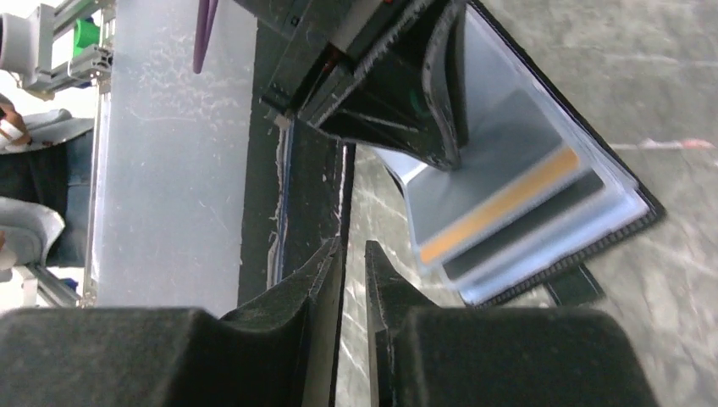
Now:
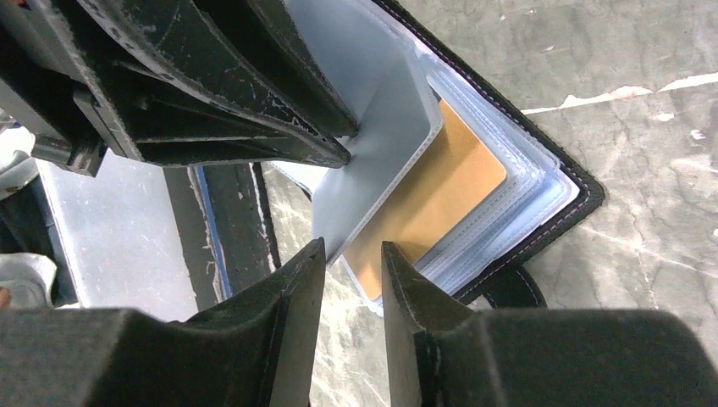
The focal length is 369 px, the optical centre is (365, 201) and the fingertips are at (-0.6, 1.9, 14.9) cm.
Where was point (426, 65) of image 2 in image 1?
[539, 100]
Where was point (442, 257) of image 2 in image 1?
[516, 247]
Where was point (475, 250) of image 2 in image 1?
[547, 245]
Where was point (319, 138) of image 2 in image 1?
[454, 142]
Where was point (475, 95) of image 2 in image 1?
[575, 126]
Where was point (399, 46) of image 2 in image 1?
[519, 81]
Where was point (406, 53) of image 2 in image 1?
[524, 88]
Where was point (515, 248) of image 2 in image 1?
[585, 248]
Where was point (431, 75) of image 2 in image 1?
[541, 108]
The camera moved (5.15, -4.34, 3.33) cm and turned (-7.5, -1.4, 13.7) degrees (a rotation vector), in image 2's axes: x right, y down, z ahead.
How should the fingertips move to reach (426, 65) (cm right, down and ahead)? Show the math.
In image 1: (539, 100)
Lens distortion: small
With the camera's turn undone = (539, 100) rotated by (7.5, 1.4, -13.7) degrees = (523, 2)
Parallax in x = 523 - 426 = 97 px
Pixels from centre = 523 - 365 = 158 px
Depth = (focal length × move right - pixels from centre × move ahead) / parallax = (369 × 5.15 - 158 × 3.33) / 97 = (1900.35 - 526.14) / 97 = 1374.21 / 97 = 14.2 cm
Right of the camera = (x - centre x) × depth / focal length = (426 - 365) × 14.2 / 369 = 2.3 cm
Down from the camera = (y - centre y) × depth / focal length = (65 - 201) × 14.2 / 369 = -5.2 cm
From the fingertips = (right, down, depth) - fingertips = (2.3, -5.2, 14.2) - (-0.6, 1.9, 14.9) = (2.9, -7.1, -0.7) cm
Between the fingers? no
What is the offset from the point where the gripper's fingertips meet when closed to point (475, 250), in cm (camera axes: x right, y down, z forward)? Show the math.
In image 1: (547, 245)
Lens distortion: small
With the camera's turn undone = (547, 245) rotated by (7.5, 1.4, -13.7) degrees = (558, 151)
Parallax in y = 151 - 250 = -99 px
Pixels from centre = 151 - 201 = -50 px
Depth = (focal length × move down - pixels from centre × move ahead) / parallax = (369 × (-4.34) - (-50) × 3.33) / (-99) = (-1601.46 - (-166.5)) / (-99) = -1434.96 / (-99) = 14.5 cm
Right of the camera = (x - centre x) × depth / focal length = (475 - 365) × 14.5 / 369 = 4.3 cm
Down from the camera = (y - centre y) × depth / focal length = (250 - 201) × 14.5 / 369 = 1.9 cm
From the fingertips = (right, down, depth) - fingertips = (4.3, 1.9, 14.5) - (-0.6, 1.9, 14.9) = (4.9, 0.0, -0.4) cm
Between the fingers? maybe
